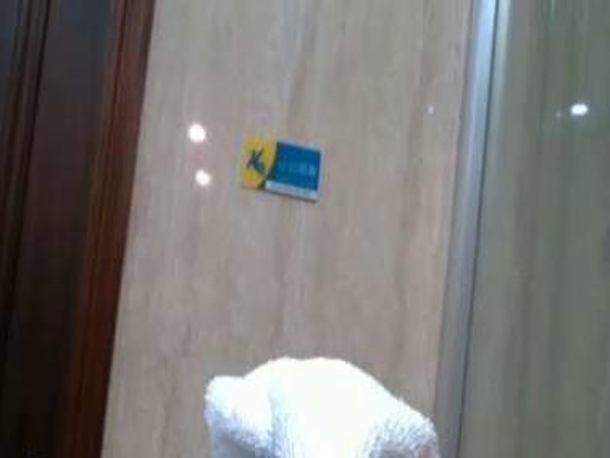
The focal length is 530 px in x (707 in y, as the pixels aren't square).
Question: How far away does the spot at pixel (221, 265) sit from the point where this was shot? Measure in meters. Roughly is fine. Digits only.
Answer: 0.80

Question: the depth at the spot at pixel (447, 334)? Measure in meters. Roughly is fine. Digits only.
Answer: 0.83

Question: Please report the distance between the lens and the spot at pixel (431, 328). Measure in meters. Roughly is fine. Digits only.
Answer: 0.85

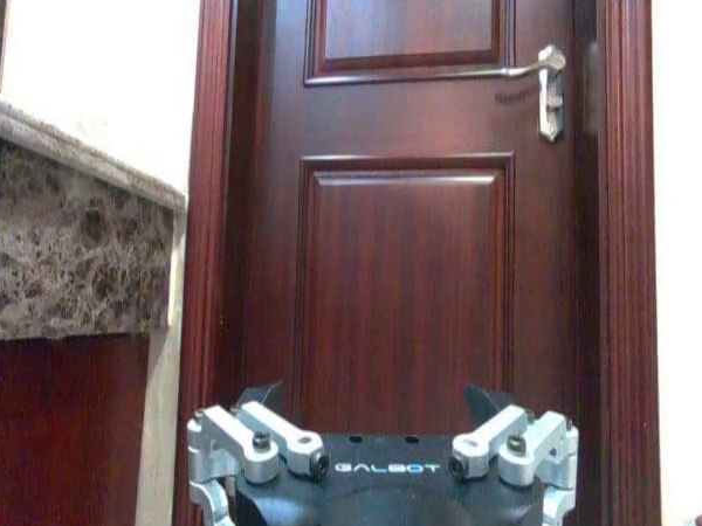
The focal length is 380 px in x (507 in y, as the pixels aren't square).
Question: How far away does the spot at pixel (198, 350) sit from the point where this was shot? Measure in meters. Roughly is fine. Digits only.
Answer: 0.73

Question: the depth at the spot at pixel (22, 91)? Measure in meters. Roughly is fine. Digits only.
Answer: 0.85

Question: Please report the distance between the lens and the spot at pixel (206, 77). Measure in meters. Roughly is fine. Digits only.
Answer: 0.77

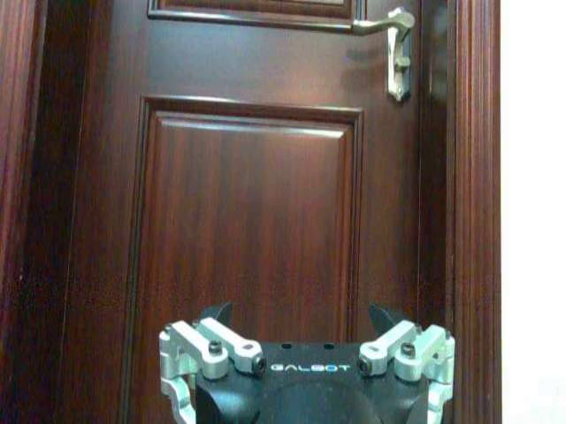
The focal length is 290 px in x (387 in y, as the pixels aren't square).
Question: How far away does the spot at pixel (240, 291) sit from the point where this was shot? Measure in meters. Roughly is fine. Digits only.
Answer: 0.56

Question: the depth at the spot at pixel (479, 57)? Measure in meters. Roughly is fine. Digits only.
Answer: 0.48

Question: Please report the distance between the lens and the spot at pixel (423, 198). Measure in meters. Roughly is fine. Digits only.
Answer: 0.56

